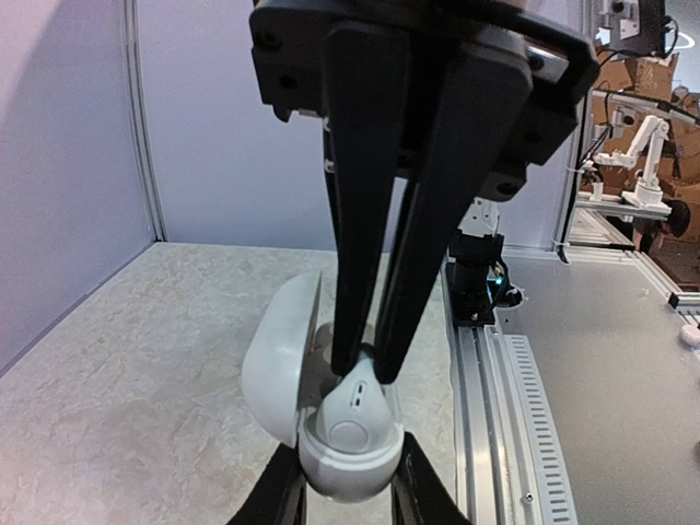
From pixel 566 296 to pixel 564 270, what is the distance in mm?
113

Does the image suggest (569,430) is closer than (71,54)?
Yes

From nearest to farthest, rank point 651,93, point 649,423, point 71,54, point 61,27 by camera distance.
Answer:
point 649,423, point 61,27, point 71,54, point 651,93

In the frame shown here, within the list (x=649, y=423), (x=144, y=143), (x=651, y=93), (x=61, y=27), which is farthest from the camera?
(x=651, y=93)

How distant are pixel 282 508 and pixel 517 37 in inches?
4.65

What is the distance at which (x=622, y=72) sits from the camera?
2.610 meters

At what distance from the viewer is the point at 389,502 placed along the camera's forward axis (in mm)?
312

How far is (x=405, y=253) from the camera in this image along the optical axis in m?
0.076

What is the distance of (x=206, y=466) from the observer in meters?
0.346

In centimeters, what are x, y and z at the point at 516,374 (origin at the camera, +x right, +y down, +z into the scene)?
(23.2, 16.0, 45.7)

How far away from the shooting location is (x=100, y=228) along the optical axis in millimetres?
727

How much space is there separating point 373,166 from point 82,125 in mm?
849

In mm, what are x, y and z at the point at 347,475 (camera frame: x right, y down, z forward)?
(0, 45, 69)

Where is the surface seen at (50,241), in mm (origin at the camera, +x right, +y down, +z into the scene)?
(-592, -33, 582)

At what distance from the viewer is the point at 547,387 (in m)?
0.430

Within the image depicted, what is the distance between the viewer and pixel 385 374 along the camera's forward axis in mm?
80

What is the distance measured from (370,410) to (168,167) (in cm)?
95.2

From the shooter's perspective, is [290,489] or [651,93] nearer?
[290,489]

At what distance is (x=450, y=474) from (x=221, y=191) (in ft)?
2.553

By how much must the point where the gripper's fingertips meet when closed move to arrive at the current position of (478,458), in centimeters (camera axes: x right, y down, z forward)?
(14.3, 16.6, 25.6)

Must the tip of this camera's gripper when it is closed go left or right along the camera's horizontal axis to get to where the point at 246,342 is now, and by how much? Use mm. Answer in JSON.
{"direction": "left", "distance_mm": 153}

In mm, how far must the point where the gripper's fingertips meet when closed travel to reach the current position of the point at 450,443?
340

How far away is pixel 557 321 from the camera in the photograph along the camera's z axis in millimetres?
558

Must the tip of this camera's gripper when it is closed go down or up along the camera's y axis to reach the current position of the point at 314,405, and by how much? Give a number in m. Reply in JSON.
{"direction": "up", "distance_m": 0.019}

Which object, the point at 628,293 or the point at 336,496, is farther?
the point at 628,293

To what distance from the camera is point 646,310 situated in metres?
0.561

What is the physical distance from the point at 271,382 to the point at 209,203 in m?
0.894
